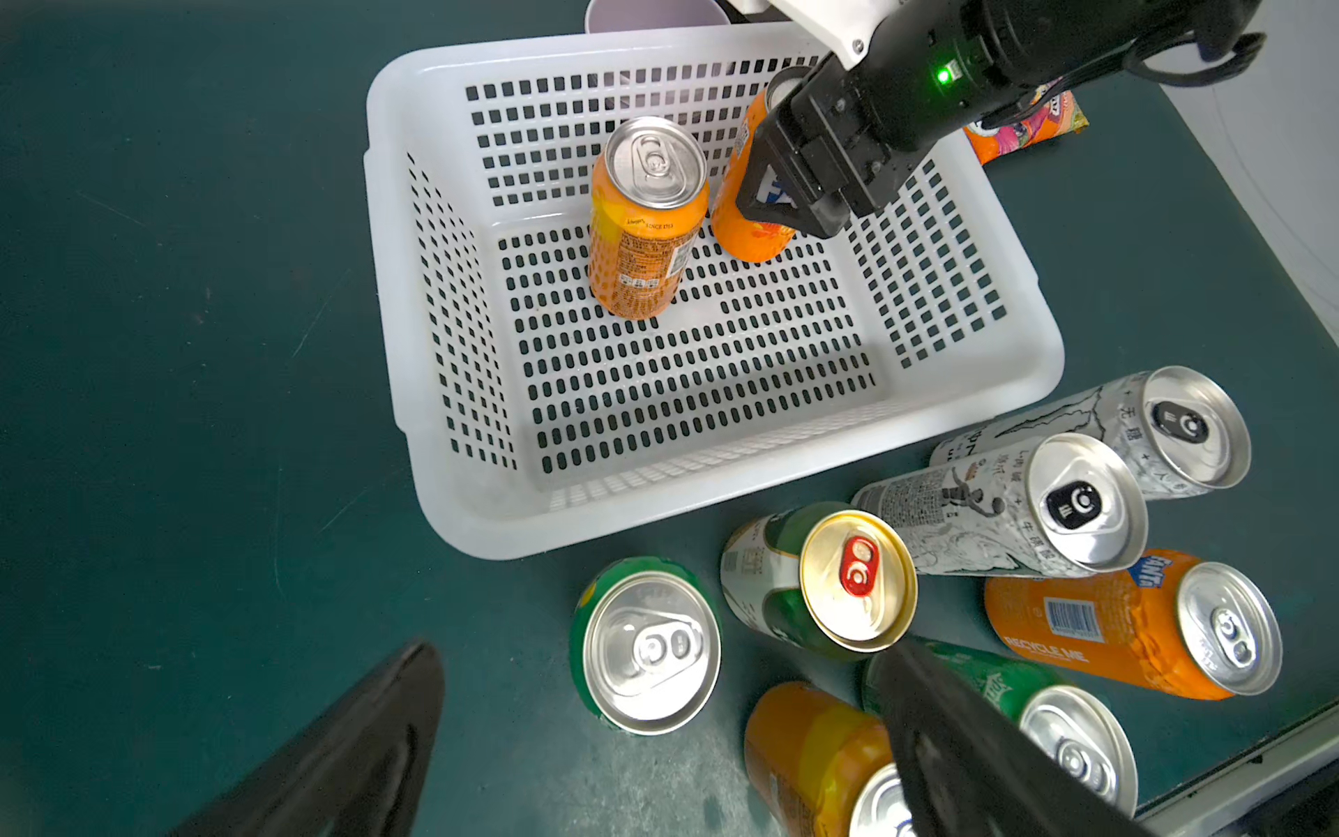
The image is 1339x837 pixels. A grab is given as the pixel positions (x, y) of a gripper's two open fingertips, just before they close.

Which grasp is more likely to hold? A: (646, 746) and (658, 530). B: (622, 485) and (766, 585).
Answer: A

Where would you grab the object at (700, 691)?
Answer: [[559, 707], [710, 566]]

